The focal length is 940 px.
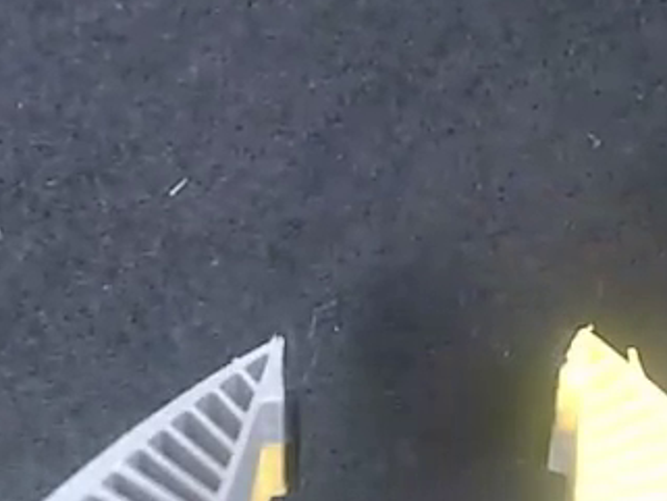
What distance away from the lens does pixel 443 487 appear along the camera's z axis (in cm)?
15.2

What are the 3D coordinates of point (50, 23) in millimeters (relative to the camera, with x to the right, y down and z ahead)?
(-37, -30, 128)

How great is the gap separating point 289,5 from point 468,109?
0.028 metres

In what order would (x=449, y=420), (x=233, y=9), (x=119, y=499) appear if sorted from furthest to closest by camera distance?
(x=449, y=420) > (x=233, y=9) > (x=119, y=499)

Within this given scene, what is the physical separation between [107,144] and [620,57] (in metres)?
0.072

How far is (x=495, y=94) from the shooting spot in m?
0.130

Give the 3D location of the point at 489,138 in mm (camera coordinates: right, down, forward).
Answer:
(22, -16, 133)

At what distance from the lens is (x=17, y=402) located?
0.147m

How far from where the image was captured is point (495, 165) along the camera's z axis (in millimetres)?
134

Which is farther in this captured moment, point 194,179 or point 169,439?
point 194,179

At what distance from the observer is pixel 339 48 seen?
12.8 centimetres

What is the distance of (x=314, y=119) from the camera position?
0.132m

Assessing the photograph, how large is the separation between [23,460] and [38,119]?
0.054 meters

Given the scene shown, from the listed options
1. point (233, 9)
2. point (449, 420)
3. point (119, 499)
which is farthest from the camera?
point (449, 420)

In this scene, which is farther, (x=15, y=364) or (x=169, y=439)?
(x=15, y=364)

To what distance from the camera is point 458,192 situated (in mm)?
135

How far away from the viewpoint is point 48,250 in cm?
13.9

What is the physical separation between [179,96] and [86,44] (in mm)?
14

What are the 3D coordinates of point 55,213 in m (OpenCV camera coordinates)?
(-0.039, -0.005, 0.137)

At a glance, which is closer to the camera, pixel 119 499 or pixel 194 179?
pixel 119 499

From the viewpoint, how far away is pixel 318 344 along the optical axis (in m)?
0.143

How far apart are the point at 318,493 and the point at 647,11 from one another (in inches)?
3.49
